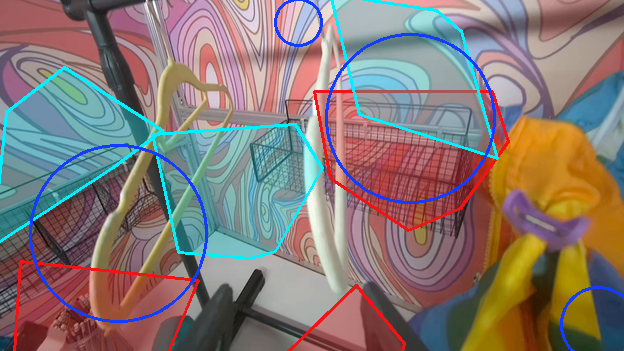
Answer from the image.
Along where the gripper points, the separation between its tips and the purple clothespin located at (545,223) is 2.7 cm.
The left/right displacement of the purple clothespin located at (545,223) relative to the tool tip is 11.6 cm right.
